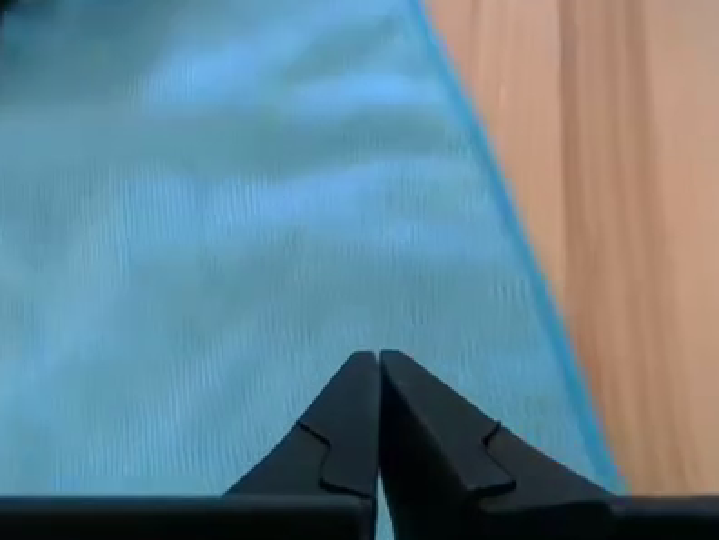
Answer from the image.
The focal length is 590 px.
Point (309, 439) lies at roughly 2.8 inches from the camera.
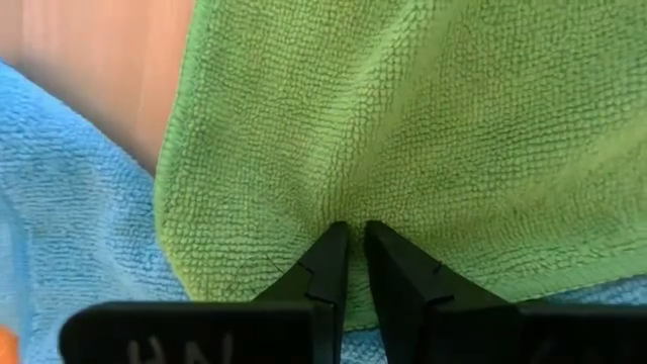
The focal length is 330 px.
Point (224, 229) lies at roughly 4.0 inches from the camera.
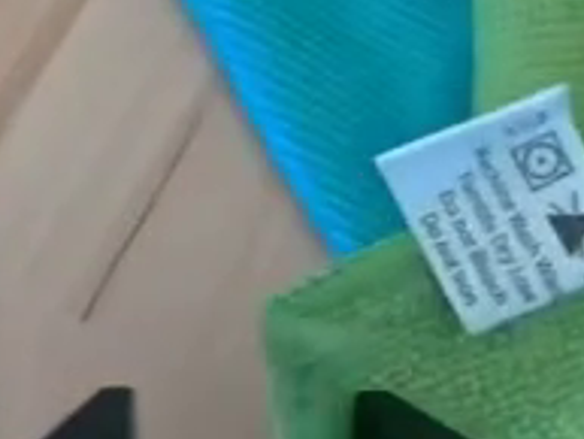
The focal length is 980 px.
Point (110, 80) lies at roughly 6.1 inches from the camera.
